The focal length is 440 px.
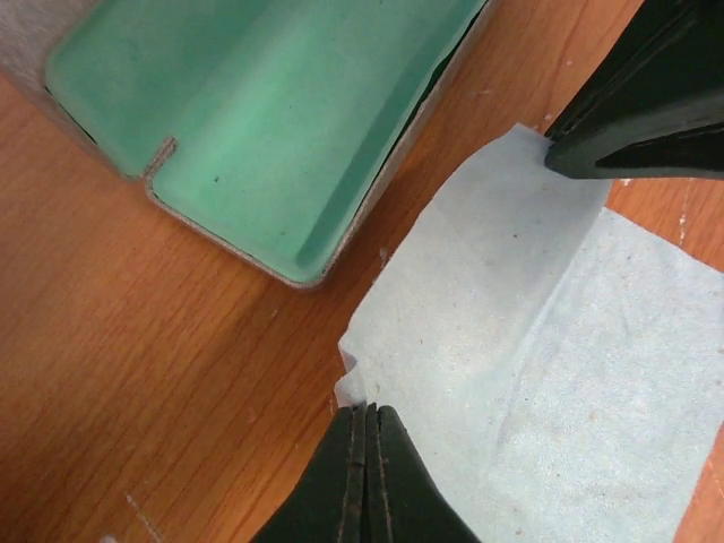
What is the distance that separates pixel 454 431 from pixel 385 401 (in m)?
0.025

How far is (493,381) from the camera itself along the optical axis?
143mm

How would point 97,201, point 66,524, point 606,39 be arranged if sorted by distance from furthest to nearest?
point 606,39 > point 97,201 > point 66,524

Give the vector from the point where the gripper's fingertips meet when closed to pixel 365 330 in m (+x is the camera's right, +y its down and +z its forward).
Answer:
(0.001, -0.017, 0.041)

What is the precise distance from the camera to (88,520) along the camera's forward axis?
133 millimetres

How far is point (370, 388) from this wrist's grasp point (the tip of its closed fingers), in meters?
0.039

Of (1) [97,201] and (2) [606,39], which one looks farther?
(2) [606,39]

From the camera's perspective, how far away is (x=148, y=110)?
0.526 ft

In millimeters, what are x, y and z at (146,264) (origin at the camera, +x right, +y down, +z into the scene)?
(-72, -3, 150)

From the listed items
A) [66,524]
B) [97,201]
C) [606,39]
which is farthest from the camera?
[606,39]

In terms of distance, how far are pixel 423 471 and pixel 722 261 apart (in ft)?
0.534

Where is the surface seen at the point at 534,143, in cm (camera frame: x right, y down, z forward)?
(5.7, -4.2, 14.3)

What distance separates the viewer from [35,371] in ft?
0.462

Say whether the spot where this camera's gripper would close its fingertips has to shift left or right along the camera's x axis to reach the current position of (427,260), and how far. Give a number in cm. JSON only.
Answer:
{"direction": "right", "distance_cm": 2.1}

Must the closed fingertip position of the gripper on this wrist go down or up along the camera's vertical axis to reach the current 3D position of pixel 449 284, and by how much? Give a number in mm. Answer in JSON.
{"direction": "up", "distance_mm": 31}

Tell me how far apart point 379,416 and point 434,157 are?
0.359 feet

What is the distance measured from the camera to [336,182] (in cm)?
15.9

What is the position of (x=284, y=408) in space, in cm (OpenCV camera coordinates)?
(-2.4, 4.4, 14.3)

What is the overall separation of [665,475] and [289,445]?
4.92 inches

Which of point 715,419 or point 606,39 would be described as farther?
point 606,39

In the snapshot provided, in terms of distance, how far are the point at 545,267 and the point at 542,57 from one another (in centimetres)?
9.0

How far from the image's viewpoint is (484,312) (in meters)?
0.145

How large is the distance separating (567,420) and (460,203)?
8.1 centimetres

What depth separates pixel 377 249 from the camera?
0.156 metres

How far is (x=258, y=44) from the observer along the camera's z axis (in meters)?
0.170

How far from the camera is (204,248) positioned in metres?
0.153

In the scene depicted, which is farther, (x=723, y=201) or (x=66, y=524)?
(x=723, y=201)
